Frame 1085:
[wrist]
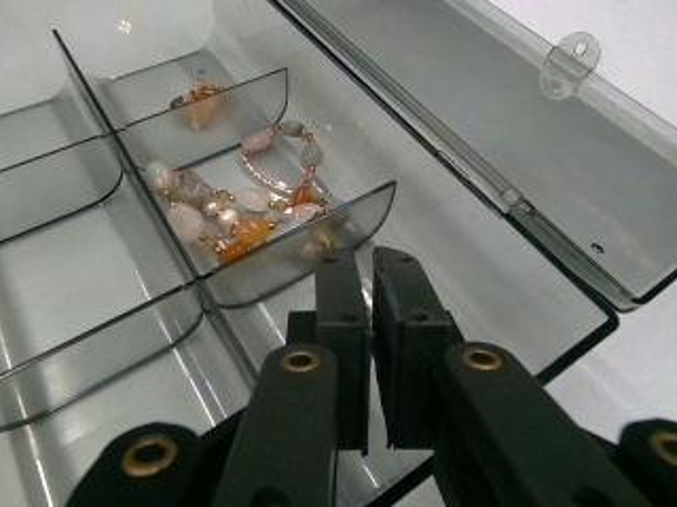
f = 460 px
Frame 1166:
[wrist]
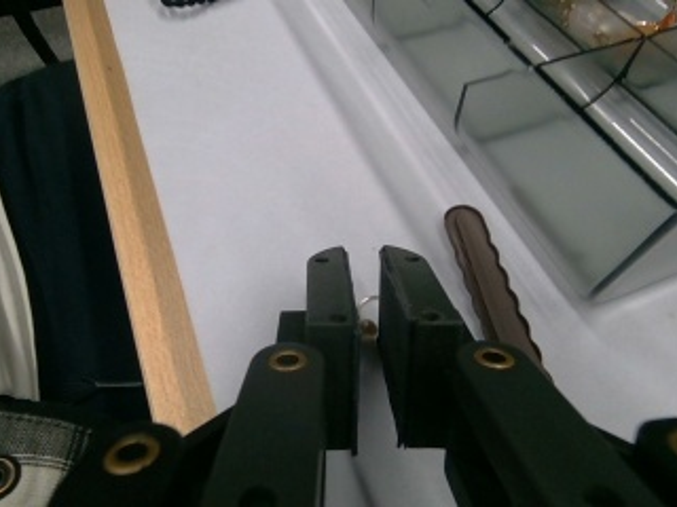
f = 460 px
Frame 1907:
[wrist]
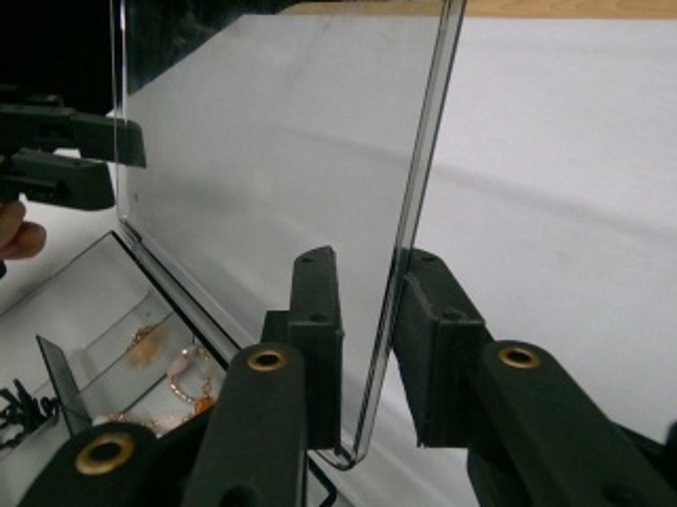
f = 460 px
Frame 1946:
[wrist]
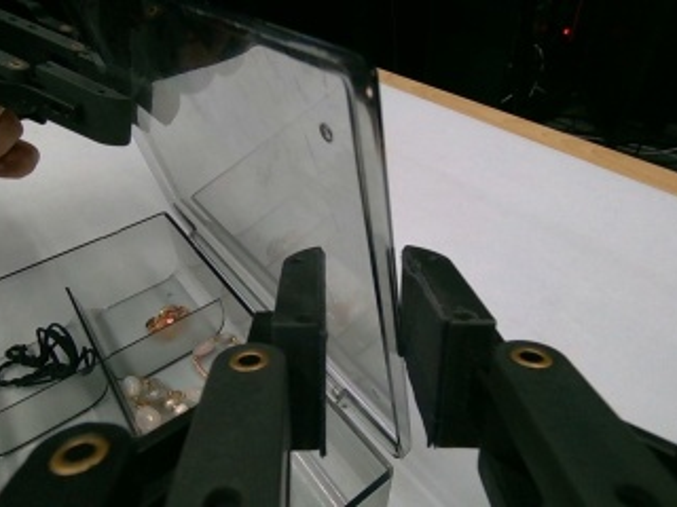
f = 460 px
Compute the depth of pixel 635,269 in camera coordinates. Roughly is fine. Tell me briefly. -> Somewhere near 27 cm.
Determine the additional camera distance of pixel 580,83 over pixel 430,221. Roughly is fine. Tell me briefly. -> 137 cm, approximately.
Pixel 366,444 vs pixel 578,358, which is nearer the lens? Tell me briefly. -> The nearer one is pixel 366,444.
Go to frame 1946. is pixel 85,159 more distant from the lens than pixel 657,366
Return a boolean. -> True
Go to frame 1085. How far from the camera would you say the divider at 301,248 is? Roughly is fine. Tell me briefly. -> Approximately 12 cm.
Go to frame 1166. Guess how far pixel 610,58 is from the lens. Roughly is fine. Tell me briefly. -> It's about 14 cm away.
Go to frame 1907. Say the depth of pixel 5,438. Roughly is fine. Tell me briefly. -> Estimated at 21 cm.
